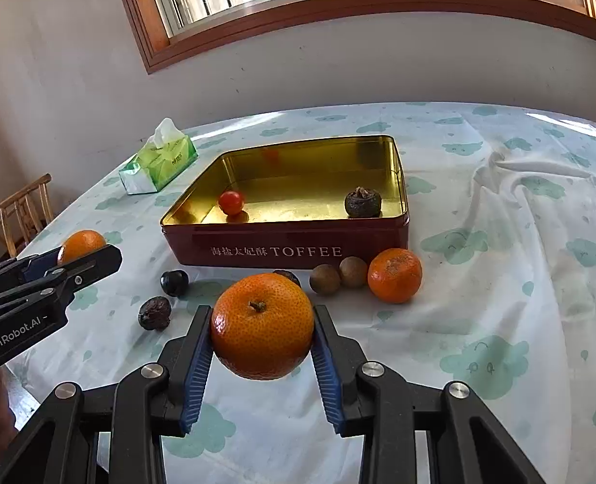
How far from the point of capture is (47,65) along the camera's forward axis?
897 mm

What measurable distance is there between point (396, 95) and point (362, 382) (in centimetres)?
77.0

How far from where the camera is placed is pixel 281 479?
129mm

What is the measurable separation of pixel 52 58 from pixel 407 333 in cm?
170.9

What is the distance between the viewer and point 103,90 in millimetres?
933

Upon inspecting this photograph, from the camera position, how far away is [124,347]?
0.221m

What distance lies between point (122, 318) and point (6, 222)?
1.351m

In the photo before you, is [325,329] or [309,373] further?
[309,373]

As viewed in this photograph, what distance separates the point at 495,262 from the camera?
0.215 metres

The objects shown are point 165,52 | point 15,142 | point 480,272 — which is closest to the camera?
point 480,272

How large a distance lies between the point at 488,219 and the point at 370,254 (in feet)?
0.459

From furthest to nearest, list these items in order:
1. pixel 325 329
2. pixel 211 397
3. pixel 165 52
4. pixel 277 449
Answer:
pixel 165 52, pixel 211 397, pixel 277 449, pixel 325 329

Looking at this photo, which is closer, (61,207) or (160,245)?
(160,245)

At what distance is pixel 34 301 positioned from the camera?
90 millimetres

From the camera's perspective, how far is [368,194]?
0.949 feet

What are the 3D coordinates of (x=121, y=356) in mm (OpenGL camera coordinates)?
(-152, -102, -214)

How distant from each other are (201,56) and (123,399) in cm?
96.1

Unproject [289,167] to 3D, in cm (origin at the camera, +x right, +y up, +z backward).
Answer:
(-1.0, 10.1, -39.8)

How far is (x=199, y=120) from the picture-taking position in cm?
91.6

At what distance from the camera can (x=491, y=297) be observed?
192mm

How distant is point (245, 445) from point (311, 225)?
0.536 ft

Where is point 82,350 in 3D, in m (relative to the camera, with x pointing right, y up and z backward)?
(-0.207, -0.109, -0.222)
